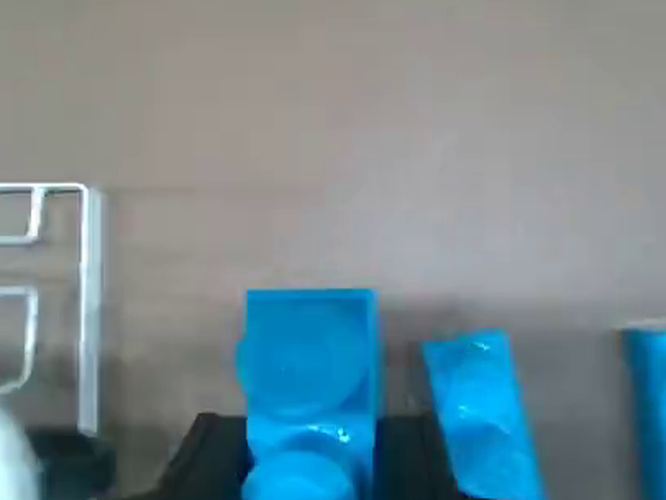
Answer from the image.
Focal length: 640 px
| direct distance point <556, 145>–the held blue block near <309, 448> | 8 inches. |
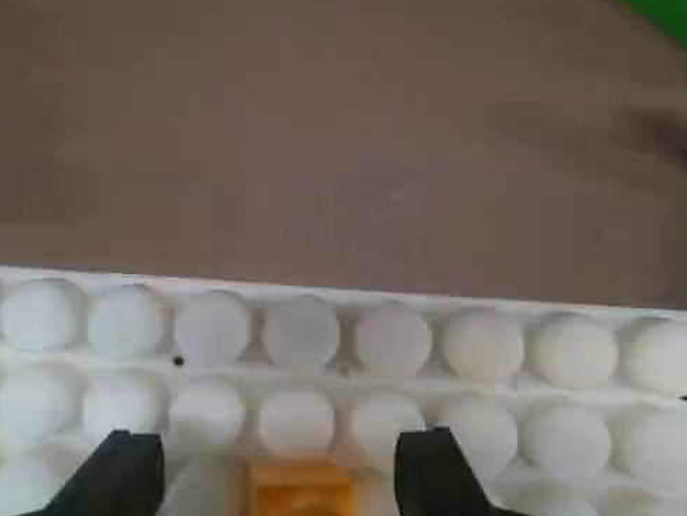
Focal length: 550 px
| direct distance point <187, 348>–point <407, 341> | 3 inches. |
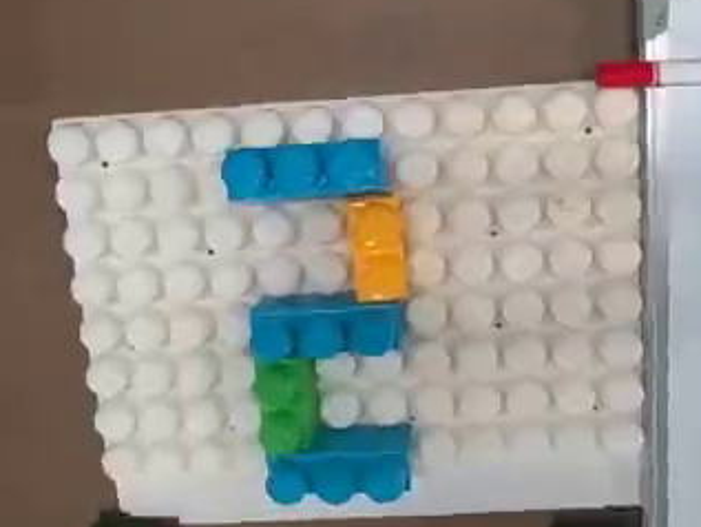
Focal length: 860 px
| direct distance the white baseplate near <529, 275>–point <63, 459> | 15 inches. |
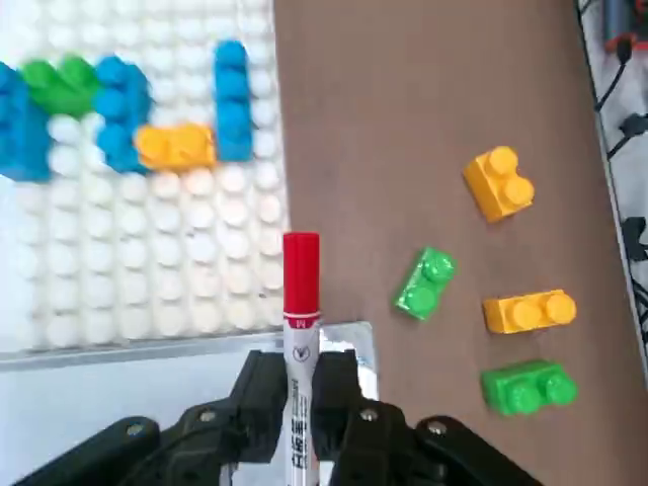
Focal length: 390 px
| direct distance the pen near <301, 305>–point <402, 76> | 15 inches. |
